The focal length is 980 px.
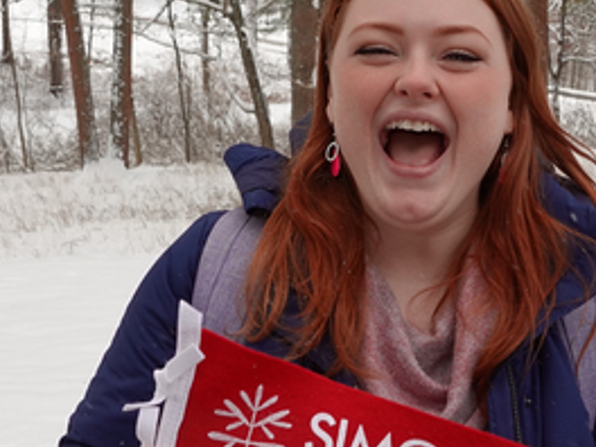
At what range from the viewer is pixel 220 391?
4.12ft

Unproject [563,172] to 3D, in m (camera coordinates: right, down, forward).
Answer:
(0.47, -0.09, 1.70)

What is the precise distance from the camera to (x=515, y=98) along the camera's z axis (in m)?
1.66

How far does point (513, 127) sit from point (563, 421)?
1.72 ft

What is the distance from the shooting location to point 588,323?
145 cm

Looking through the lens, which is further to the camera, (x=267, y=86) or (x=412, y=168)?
(x=267, y=86)

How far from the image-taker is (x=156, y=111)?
26.7 m

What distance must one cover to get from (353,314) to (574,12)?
40.1 metres

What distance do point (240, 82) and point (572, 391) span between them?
37.7 meters

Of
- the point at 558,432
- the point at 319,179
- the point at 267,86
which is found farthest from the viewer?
the point at 267,86

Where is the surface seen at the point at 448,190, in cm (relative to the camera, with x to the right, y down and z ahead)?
(23, -5, 148)

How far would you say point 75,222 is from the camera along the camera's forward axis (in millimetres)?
14132

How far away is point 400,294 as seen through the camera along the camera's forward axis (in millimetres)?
1554

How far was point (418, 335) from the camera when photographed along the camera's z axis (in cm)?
151

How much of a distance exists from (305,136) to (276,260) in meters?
0.33

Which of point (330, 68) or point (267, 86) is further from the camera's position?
point (267, 86)

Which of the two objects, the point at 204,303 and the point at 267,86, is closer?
the point at 204,303

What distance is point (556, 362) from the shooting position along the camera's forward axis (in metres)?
1.42

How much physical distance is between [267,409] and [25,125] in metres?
28.0

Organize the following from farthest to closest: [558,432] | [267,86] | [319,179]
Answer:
[267,86] → [319,179] → [558,432]

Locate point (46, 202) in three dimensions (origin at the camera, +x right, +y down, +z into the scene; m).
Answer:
(-3.82, -0.28, 16.17)

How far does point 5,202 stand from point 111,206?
6.13ft

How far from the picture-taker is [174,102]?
31536mm
